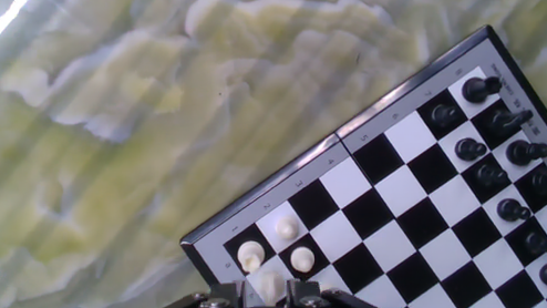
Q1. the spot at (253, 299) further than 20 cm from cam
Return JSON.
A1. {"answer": true}

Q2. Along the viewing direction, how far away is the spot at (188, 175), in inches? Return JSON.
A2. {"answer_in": 11.9}

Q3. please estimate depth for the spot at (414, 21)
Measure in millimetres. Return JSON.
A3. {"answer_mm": 305}

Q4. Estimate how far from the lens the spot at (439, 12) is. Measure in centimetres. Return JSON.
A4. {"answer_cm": 30.5}

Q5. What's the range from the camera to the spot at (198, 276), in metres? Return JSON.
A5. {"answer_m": 0.303}

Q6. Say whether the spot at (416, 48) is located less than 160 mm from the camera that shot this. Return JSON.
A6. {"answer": false}

